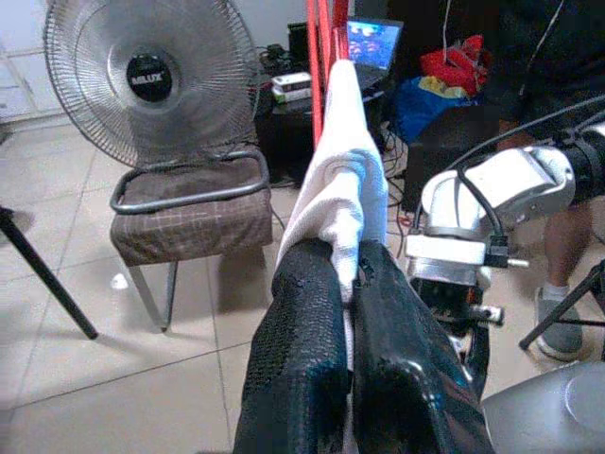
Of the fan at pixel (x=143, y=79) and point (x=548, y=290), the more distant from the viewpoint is point (x=548, y=290).
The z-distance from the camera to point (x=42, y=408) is 1050 millimetres.
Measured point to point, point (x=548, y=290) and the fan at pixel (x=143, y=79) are 1242 millimetres apart.
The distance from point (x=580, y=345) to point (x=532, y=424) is 899 millimetres.
